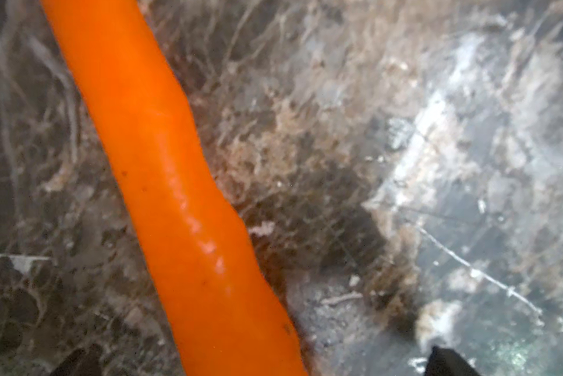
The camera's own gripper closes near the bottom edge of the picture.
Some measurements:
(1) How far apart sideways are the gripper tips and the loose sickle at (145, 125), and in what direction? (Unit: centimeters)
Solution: 2.2 to the left
